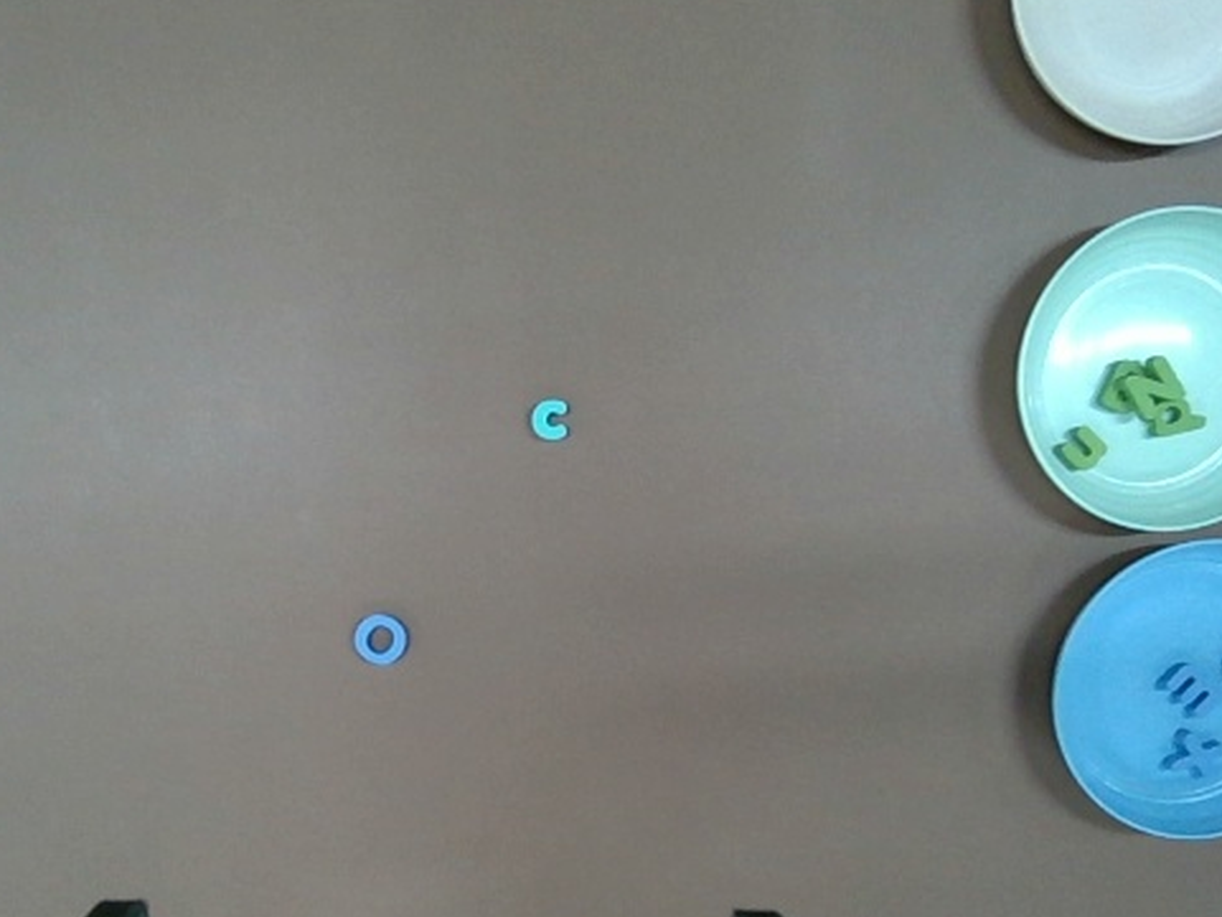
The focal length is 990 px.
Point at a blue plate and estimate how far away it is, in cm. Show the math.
Location: (1182, 674)
Edges: (1180, 547), (1180, 836)
Apparent size = 836 − 547 = 289 px
Real size ≈ 19.3 cm
Depth = focal length × real size / apparent size = 990 × 19.3 / 289 = 66.1 cm
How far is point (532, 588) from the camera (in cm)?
63.8
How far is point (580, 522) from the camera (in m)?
0.633
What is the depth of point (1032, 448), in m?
0.613
